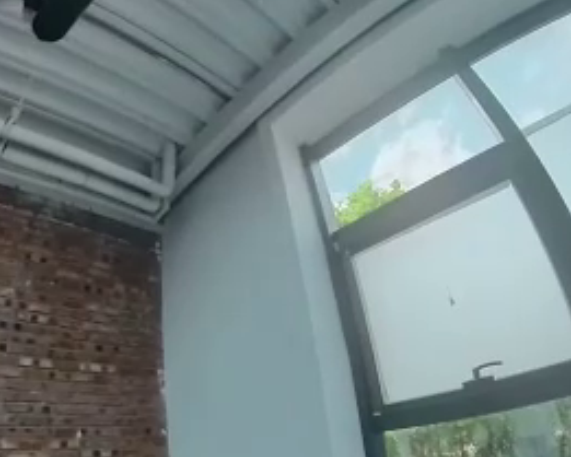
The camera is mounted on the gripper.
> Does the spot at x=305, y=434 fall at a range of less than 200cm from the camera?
Yes.
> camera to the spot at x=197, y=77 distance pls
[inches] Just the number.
76.2
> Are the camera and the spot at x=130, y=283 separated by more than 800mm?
Yes.
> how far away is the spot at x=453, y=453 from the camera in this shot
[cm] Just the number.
102.0
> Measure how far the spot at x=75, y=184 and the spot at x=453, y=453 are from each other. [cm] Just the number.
232.2
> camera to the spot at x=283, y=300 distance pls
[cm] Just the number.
136.6
